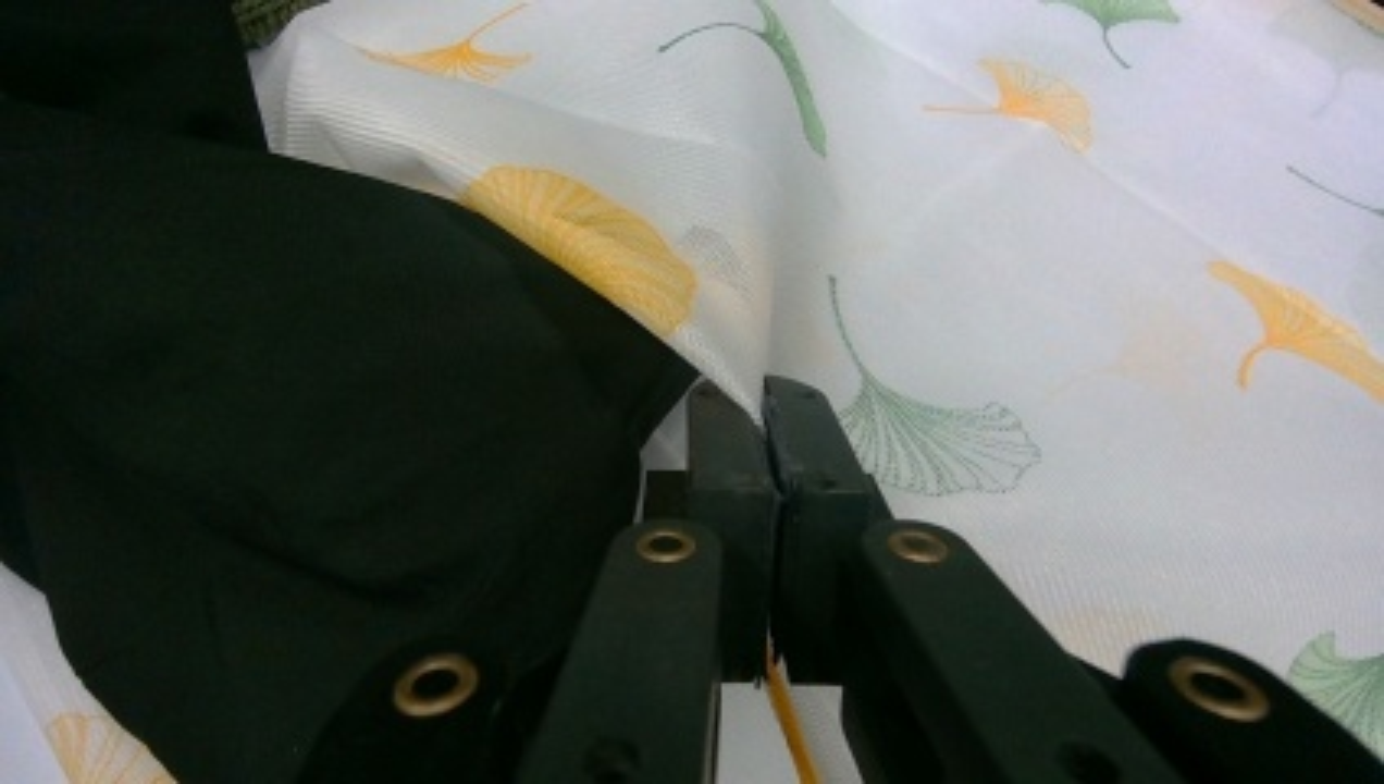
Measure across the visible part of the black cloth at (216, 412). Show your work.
True span ≈ 11.1 cm
Opposite edges: (55, 625), (390, 186)
Span in the image = √((390 - 55)² + (625 - 186)²) = 552 px
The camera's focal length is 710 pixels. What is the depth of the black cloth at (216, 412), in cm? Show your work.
Distance from the camera = focal length · true span / span in the image = 710 · 11.1 / 552 = 14.3 cm
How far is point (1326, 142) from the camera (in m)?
0.266
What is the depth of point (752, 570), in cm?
8.2
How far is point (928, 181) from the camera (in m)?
0.252
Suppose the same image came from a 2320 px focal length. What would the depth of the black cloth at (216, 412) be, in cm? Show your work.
Distance from the camera = focal length · true span / span in the image = 2320 · 11.1 / 552 = 46.7 cm
